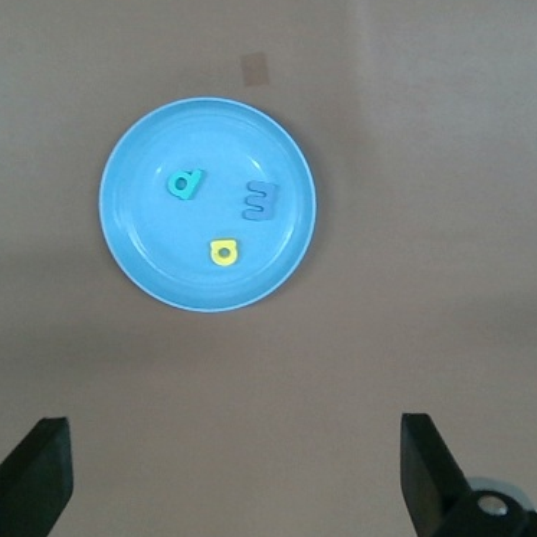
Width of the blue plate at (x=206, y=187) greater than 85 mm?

yes

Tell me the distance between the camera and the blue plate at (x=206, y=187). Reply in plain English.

Around 530 mm.

